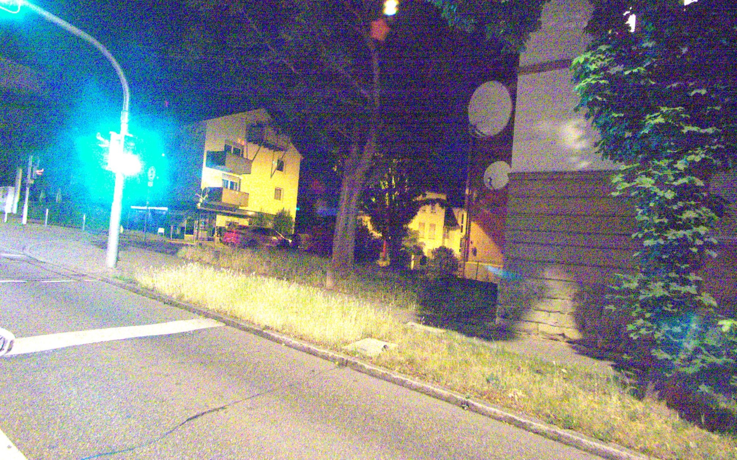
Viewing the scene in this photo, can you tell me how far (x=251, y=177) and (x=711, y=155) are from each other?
32905 mm

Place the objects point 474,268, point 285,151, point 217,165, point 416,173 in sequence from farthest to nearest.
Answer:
point 285,151 > point 217,165 > point 416,173 > point 474,268

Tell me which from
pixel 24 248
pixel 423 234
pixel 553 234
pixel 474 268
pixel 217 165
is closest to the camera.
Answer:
pixel 553 234

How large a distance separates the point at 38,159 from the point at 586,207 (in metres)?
29.7

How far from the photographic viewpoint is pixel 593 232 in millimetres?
6579

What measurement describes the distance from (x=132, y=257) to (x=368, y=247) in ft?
40.3

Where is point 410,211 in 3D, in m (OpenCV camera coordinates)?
(2.32, -1.57, 21.61)

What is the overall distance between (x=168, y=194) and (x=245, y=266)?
2384cm

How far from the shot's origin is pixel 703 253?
363 cm

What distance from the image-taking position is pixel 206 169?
96.5 feet

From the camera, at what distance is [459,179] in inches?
1969

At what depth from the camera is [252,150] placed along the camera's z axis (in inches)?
1303

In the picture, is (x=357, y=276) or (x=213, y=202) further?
(x=213, y=202)

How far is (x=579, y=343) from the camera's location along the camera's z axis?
659cm

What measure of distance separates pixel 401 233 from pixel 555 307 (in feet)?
51.2

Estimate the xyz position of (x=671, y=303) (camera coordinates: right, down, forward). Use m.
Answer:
(3.00, 0.61, 3.76)

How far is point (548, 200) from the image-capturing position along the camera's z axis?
22.9ft

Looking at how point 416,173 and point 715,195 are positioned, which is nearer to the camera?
point 715,195

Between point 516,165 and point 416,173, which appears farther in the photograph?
point 416,173

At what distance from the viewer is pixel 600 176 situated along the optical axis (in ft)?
21.5

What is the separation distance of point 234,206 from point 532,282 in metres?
29.0

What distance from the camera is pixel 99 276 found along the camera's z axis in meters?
8.28

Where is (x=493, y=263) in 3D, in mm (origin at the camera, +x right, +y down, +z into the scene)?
(6597, 1184, 20357)
